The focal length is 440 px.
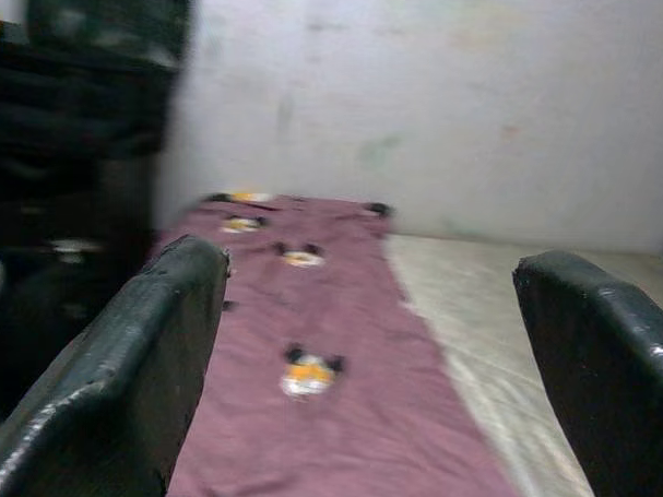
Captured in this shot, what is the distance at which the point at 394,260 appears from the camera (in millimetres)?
1260

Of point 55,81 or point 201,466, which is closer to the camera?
point 201,466

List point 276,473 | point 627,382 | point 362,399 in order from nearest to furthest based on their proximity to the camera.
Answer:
1. point 627,382
2. point 276,473
3. point 362,399

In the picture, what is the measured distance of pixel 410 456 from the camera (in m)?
0.585

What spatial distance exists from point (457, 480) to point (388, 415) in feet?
0.429

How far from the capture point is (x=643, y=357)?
0.206 ft

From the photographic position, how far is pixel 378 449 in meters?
0.594

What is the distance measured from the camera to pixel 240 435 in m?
0.601

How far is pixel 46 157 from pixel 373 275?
2.540 ft

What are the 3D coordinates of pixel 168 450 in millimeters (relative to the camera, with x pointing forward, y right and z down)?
(72, -26, 33)

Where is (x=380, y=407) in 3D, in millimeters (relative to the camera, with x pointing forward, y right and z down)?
(668, 74, 238)

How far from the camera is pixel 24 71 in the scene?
90.8 centimetres

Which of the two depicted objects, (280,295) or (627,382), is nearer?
(627,382)

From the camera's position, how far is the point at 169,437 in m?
0.072

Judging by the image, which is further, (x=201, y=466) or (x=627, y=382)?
(x=201, y=466)

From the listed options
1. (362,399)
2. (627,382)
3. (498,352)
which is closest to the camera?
(627,382)

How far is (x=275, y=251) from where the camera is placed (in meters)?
1.119

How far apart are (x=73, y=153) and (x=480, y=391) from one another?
94.4cm

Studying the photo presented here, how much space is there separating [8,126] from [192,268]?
3.588 ft

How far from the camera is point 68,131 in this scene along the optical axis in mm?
938

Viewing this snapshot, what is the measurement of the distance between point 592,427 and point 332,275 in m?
0.984

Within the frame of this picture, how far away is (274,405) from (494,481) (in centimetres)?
31.0

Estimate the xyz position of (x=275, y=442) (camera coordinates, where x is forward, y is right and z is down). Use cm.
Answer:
(59.1, -7.3, 25.6)
